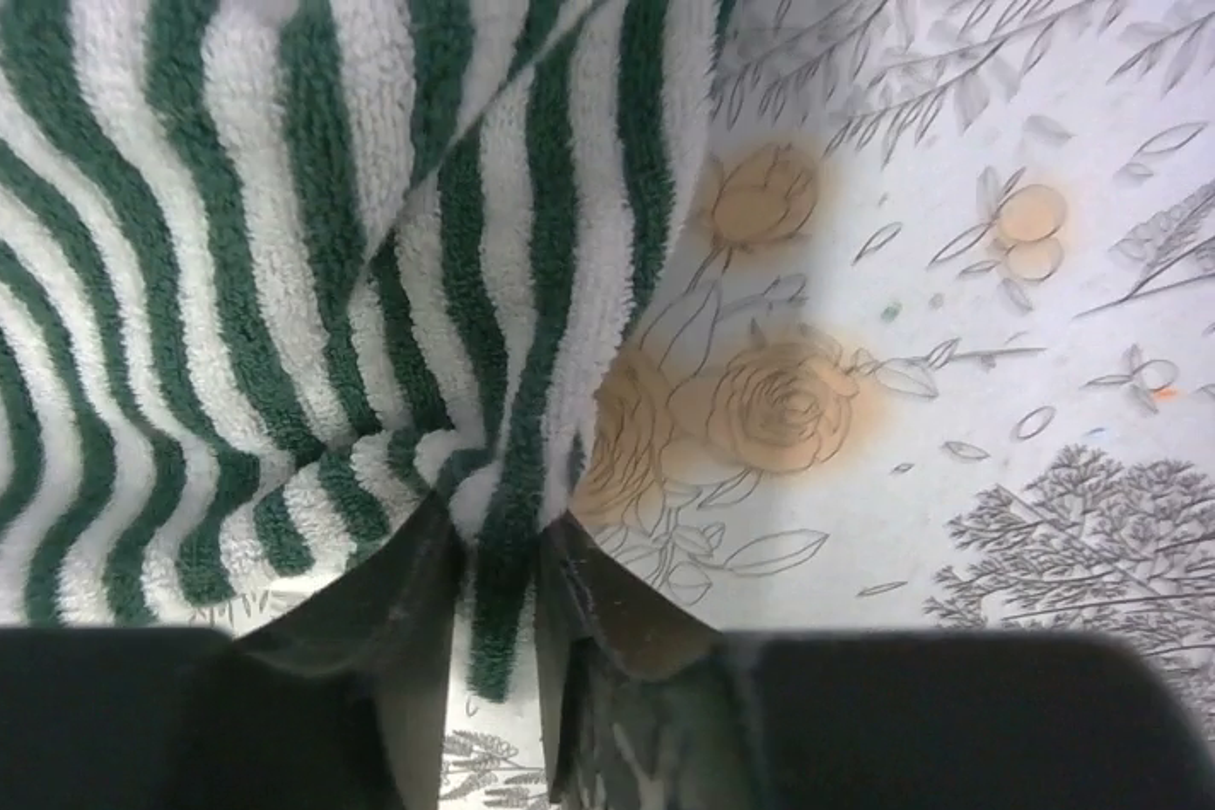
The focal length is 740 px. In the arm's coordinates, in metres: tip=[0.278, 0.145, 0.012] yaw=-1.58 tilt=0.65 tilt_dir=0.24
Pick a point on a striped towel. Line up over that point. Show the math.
Striped towel: pixel (217, 256)
Going straight down, the gripper lands at: (494, 503)
Error right in the picture ≈ -0.051 m
Error up in the picture ≈ 0.049 m
Picture right, in the arm's axes = (cos(yaw), sin(yaw)) = (cos(-1.58), sin(-1.58)) = (-0.009, -1.000)
Picture up, in the arm's axes = (-sin(yaw), cos(yaw)) = (1.000, -0.009)
Move = error right * picture right + error up * picture up = -0.051 * (-0.009, -1.000) + 0.049 * (1.000, -0.009) = (0.049, 0.051) m
Target = tip + move = (0.278, 0.145) + (0.049, 0.051) = (0.327, 0.196) m
Distance to move = sqrt(0.049^2 + 0.051^2) = 0.071 m
Lined up before the move (within 0.02 m)? 0.071 >= 0.02, so no
